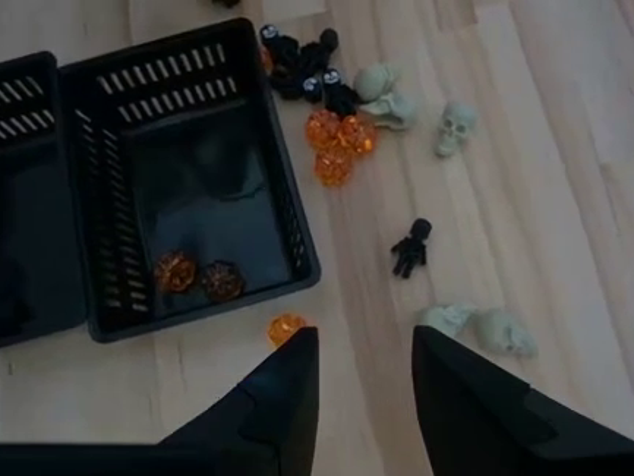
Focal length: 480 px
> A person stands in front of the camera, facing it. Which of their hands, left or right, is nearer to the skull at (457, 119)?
left
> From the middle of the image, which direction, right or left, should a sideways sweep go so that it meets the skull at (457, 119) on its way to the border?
right
